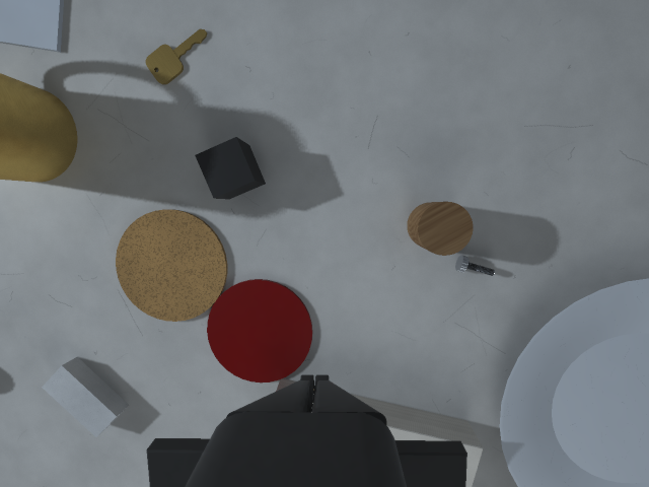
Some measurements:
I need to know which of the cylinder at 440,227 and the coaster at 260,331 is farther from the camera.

The coaster

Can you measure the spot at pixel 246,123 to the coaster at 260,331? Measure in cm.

Around 18.7 cm

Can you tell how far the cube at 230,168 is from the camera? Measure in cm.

Around 25.5 cm

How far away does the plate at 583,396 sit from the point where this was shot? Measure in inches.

Around 11.5 in

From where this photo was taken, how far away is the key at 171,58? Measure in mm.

Around 281 mm

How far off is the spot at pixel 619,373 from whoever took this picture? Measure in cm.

Around 28.8 cm

